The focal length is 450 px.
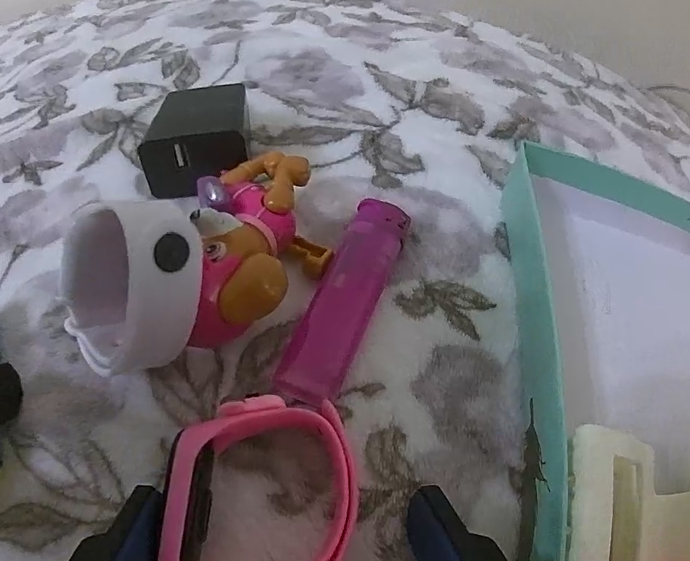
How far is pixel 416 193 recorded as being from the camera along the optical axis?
7.40 inches

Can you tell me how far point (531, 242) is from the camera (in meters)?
0.144

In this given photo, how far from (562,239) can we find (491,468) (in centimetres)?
10.5

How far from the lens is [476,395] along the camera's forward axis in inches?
5.34

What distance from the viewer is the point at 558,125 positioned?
0.786 ft

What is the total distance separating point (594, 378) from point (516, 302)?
0.040 meters

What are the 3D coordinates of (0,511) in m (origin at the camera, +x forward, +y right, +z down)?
(0.097, -0.109, 0.069)

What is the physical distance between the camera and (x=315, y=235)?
16.9cm

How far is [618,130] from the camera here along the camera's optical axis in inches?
9.99

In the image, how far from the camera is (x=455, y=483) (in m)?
0.118

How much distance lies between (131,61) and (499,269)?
273mm

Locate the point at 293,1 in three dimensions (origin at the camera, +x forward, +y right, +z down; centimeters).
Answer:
(33.4, -3.4, -24.5)

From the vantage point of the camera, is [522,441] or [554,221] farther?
[554,221]

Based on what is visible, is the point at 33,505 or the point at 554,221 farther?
the point at 554,221

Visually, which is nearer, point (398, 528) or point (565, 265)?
point (398, 528)

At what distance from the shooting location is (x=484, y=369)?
0.141 m

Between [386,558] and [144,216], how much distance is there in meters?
0.110

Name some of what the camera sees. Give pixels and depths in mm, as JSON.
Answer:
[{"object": "white watch", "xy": [136, 291], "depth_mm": 101}, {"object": "cream hair clip", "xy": [617, 514], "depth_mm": 90}, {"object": "black charger", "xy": [192, 140], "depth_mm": 161}, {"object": "teal box", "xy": [536, 296], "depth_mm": 134}, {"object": "pink toy dog", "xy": [245, 268], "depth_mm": 121}, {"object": "purple lighter", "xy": [341, 313], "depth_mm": 140}]
